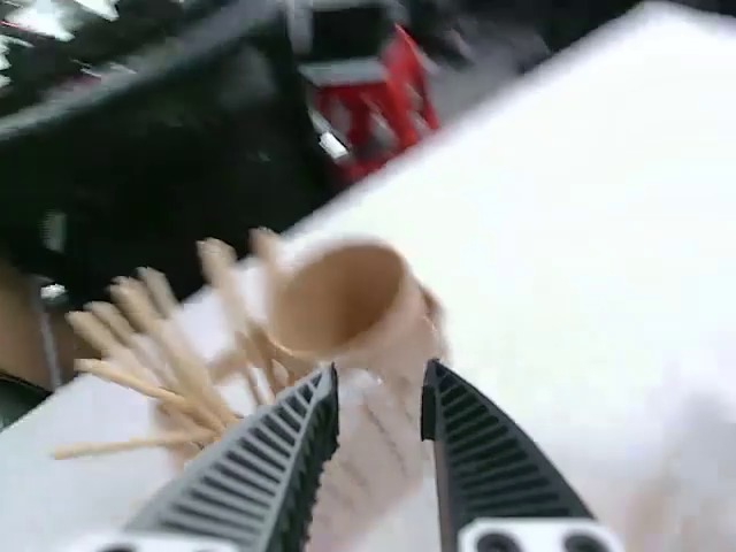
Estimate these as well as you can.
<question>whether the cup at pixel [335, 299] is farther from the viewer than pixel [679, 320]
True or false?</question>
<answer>false</answer>
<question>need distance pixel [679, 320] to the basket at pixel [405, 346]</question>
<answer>about 9.2 inches</answer>
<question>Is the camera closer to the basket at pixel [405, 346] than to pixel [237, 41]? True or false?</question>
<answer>true</answer>
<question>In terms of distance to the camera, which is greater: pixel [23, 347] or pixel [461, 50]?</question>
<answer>pixel [461, 50]</answer>
